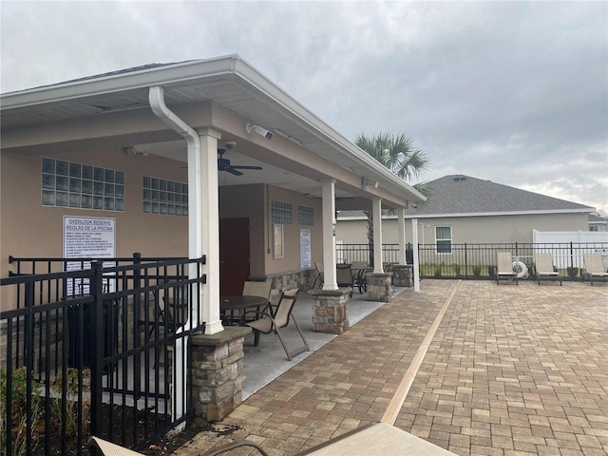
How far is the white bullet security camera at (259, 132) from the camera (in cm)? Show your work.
Endpoints: (245, 127), (272, 135)
Physical size: about 29.3 cm
Apparent size = sqrt((272 - 245)^2 + (135 - 127)^2) = 28 px
Focal length: about 400 px
Depth = focal length * physical size / apparent size = 400 * 29.3 / 28 = 418.6 cm
